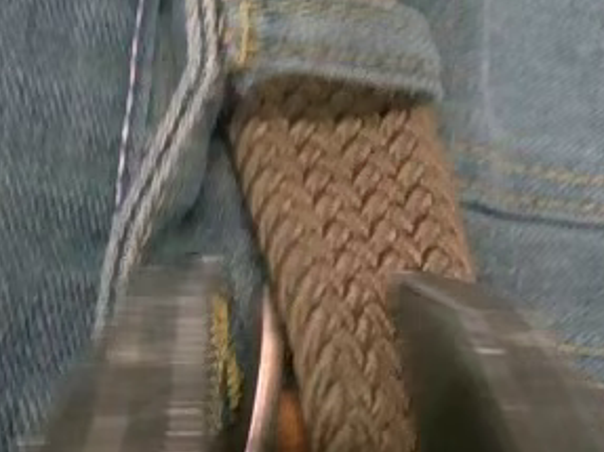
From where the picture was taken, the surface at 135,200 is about 11.1 cm away.
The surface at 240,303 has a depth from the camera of 10.2 cm.
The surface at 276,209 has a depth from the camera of 10.4 cm.
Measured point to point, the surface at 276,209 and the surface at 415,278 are 1.9 cm apart.
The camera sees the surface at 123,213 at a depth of 11.0 cm.
